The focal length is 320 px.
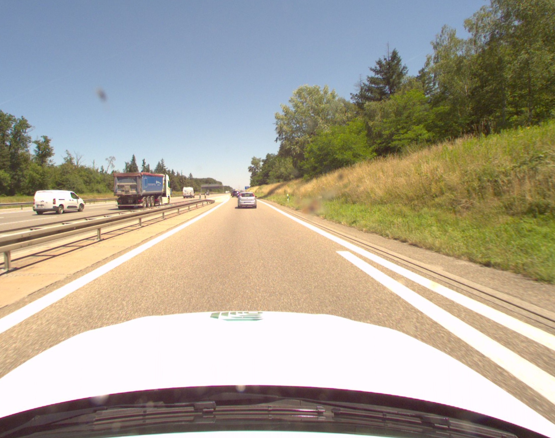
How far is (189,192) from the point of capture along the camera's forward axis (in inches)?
2974

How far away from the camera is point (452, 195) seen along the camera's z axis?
11.2 metres

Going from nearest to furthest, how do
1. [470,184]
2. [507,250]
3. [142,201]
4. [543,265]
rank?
[543,265] < [507,250] < [470,184] < [142,201]

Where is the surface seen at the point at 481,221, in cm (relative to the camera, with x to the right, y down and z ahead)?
(497, 1, 892)

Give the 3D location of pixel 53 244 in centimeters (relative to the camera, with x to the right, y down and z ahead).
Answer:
(-644, 76, 853)

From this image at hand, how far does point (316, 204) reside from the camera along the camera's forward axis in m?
22.4

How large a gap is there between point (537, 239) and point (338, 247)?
383 centimetres

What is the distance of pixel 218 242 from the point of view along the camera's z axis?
9.45 meters

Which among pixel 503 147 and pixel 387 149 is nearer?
pixel 503 147

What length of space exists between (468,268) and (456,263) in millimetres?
459

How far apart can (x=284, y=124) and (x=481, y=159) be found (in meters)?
48.7

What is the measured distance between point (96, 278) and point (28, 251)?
399 centimetres

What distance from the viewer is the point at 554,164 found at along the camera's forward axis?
27.8 ft

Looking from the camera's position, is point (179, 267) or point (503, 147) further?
point (503, 147)

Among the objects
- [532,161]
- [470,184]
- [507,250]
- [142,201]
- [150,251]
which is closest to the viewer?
[507,250]

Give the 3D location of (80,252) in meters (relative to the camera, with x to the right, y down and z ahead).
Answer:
(-5.04, 0.85, 7.66)

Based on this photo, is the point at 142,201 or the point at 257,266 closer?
the point at 257,266

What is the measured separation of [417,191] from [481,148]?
2.41m

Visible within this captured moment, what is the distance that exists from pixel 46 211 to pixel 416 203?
73.9 feet

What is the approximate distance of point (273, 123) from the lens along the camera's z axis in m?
59.2

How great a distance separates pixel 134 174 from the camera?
25.6 metres

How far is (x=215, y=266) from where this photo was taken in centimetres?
658

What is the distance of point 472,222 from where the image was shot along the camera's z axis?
29.0 feet
